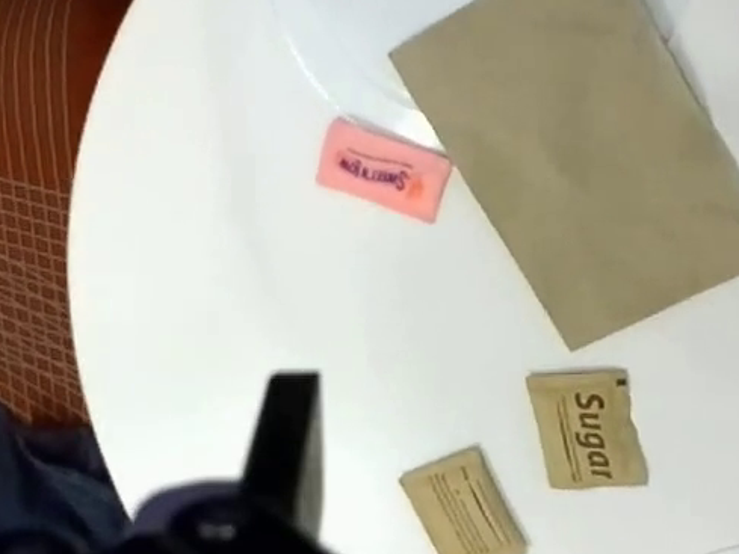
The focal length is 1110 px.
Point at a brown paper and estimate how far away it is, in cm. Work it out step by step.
Position in the image: (544, 77)
Edge pixels: (484, 208), (689, 90)
Apparent span = √((689 - 484)² + (208 - 90)²) = 237 px
Physical span ≈ 10.3 cm
Depth = focal length × physical span / apparent span = 1110 × 10.3 / 237 = 48.2 cm
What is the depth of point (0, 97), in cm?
86.9
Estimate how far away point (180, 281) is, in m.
0.563
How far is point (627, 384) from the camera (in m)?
0.522
